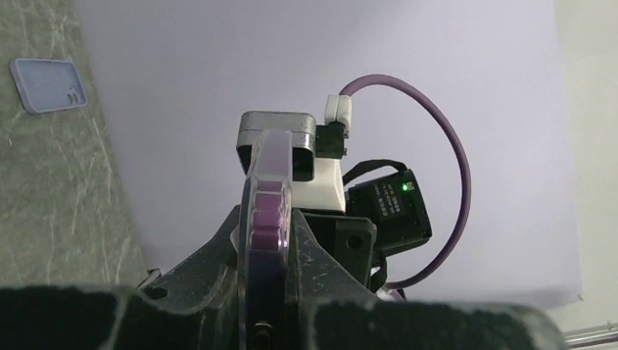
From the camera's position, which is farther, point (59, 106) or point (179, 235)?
point (179, 235)

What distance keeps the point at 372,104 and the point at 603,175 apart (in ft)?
1.731

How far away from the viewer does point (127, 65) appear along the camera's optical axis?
783 mm

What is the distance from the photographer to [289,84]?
79.7 cm

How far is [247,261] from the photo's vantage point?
0.089 m

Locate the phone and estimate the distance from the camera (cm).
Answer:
(267, 241), 9.0 cm

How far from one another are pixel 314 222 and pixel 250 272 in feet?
0.513

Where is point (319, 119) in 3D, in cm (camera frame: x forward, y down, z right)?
(80.3, -10.6, 2.0)

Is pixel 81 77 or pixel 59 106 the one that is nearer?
pixel 59 106

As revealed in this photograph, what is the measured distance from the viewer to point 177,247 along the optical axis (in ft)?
2.773

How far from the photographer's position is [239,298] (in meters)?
0.091

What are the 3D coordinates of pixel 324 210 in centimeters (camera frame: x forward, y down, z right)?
(25.8, 2.1, 0.9)

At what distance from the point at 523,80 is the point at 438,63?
0.574 feet

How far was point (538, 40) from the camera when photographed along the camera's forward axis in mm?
820

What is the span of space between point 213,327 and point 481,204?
0.895 m

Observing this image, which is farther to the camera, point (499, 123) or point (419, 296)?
point (419, 296)

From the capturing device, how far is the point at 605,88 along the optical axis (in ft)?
2.879

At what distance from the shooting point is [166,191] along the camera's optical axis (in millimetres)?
824
